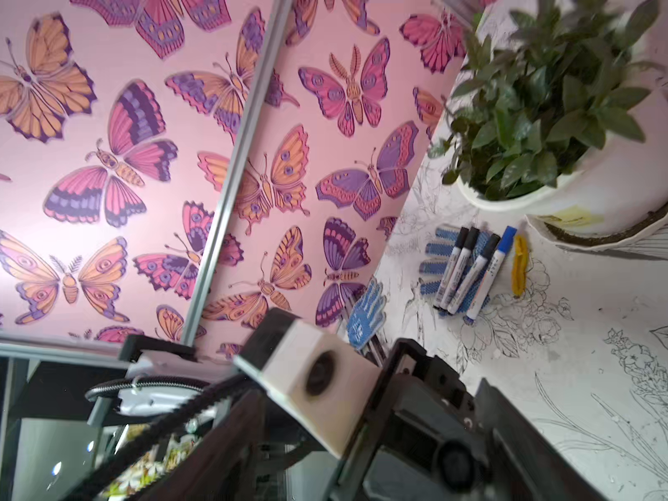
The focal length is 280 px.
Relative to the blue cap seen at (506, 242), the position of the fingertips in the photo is lower.
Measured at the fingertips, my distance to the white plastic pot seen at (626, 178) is 26.2 cm.
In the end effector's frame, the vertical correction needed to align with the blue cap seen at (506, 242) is 8.3 cm down.
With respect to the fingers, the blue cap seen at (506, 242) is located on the right.
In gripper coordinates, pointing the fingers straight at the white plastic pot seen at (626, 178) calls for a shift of 20.6 cm to the right and 3.0 cm up.
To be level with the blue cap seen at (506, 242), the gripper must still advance 27.8 cm.
